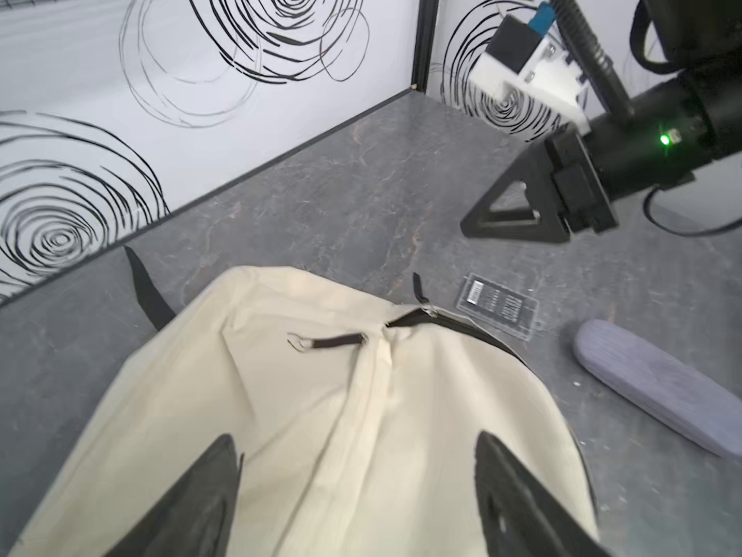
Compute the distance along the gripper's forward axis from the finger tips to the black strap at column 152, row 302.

The black strap at column 152, row 302: 31.2 cm.

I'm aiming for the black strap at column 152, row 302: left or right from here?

Left, that's it.

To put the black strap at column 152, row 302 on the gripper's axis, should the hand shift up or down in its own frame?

The gripper should go down.

